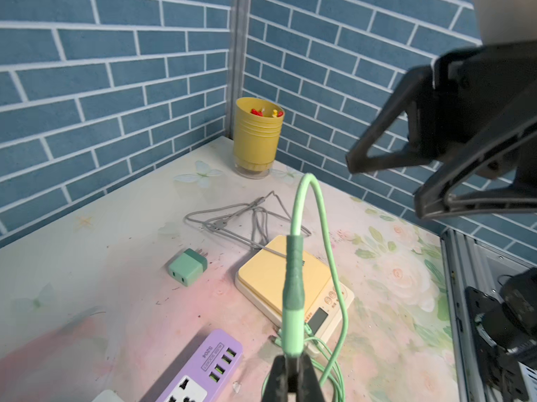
(1) Ignore everything else; how wide is the green adapter?
A: 11.5 centimeters
B: 5.0 centimeters
C: 7.6 centimeters
Solution: B
(2) What's the camera depth reading for the green adapter?
A: 37.3 centimeters
B: 18.5 centimeters
C: 9.1 centimeters
Solution: A
